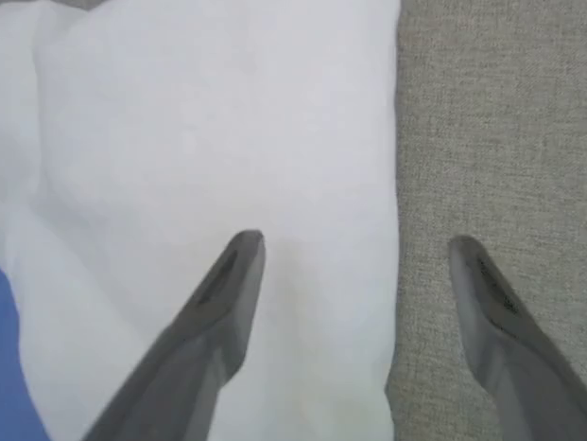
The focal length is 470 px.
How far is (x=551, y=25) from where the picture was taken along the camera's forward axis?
0.148 meters

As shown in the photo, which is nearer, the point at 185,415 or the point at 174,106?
the point at 185,415

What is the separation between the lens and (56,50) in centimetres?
14.4

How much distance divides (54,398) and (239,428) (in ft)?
0.179

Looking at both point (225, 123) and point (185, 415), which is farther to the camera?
point (225, 123)

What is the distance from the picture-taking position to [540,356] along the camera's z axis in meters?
0.071

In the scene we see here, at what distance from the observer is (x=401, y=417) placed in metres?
0.141

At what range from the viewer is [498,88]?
0.489 ft

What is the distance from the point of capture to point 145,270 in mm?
133

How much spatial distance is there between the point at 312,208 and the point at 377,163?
0.072ft

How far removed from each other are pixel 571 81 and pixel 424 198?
2.38 inches

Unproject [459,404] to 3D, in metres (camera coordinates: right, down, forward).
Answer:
(0.050, 0.055, 0.136)

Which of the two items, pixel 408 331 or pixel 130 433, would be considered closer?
pixel 130 433

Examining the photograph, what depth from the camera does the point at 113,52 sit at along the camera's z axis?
13.6 cm

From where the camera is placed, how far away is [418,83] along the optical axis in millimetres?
159

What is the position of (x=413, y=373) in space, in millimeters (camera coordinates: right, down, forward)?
(37, 47, 142)

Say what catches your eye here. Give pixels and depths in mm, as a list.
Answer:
- white cloth (224,149): 128 mm

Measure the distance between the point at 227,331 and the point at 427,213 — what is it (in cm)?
8.9
